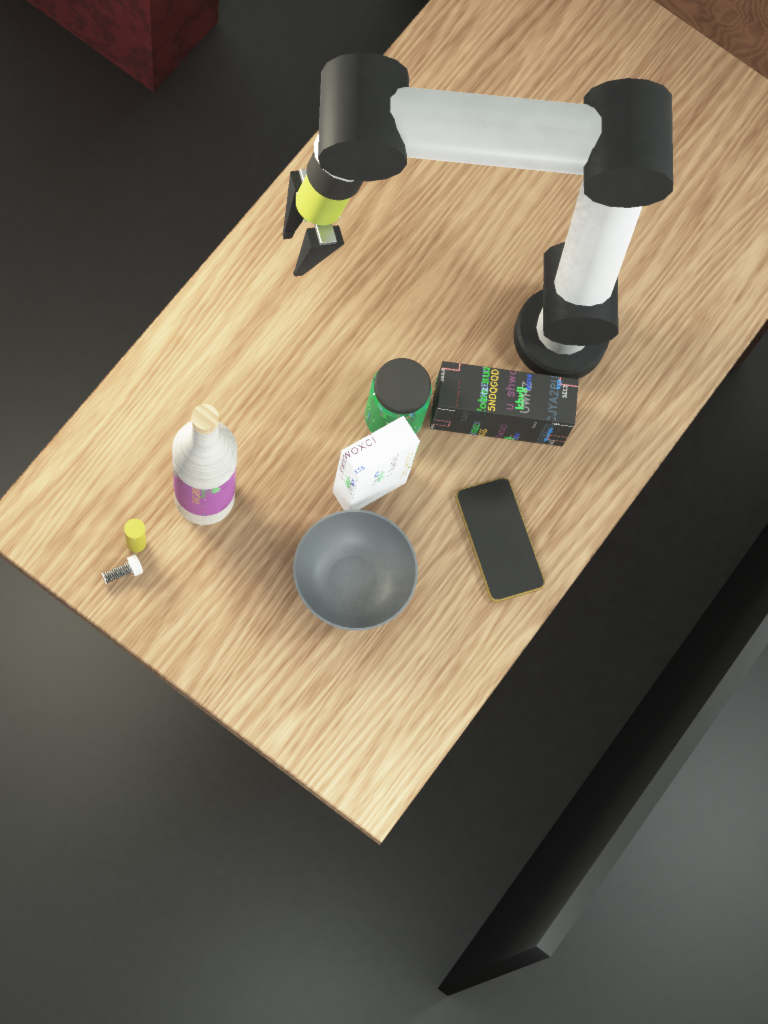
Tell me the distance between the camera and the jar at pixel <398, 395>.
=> 237 cm
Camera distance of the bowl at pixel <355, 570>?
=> 242 cm
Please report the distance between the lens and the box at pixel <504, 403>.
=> 241 cm
